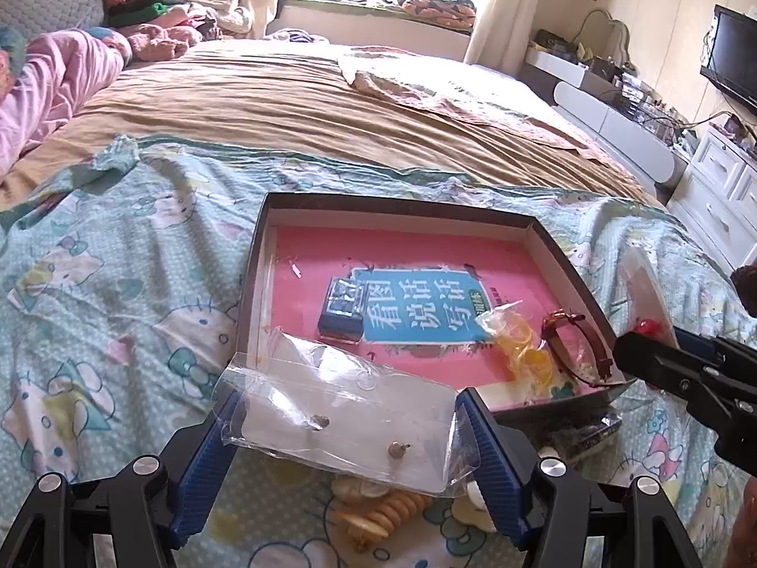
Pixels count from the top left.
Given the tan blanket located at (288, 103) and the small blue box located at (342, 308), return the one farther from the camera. The tan blanket.
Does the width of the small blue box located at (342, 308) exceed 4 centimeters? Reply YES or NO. NO.
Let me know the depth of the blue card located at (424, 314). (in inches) 11.3 inches.
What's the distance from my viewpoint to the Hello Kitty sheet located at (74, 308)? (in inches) 9.7 inches.
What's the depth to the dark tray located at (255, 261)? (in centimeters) 27.3 centimeters.
